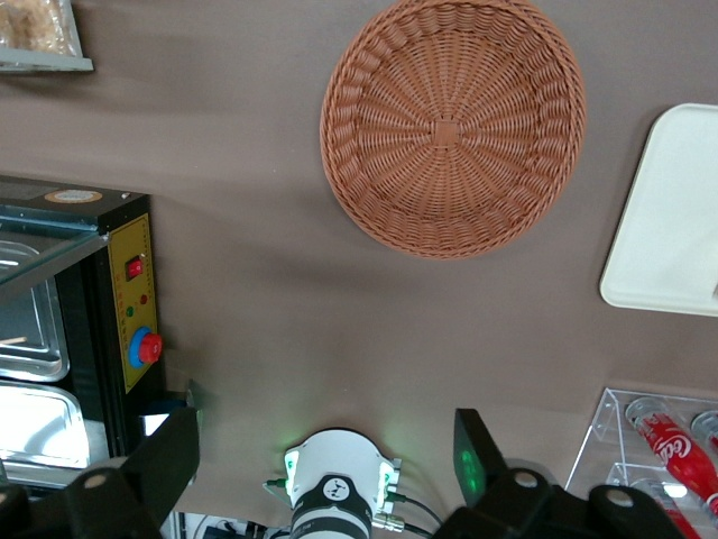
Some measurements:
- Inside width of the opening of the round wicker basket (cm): 27.5 cm
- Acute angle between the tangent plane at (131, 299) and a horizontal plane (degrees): 89°
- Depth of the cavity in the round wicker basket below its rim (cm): 4.3 cm
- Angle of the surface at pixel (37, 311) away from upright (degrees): 80°
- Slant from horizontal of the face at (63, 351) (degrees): 29°
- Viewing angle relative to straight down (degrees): 23°
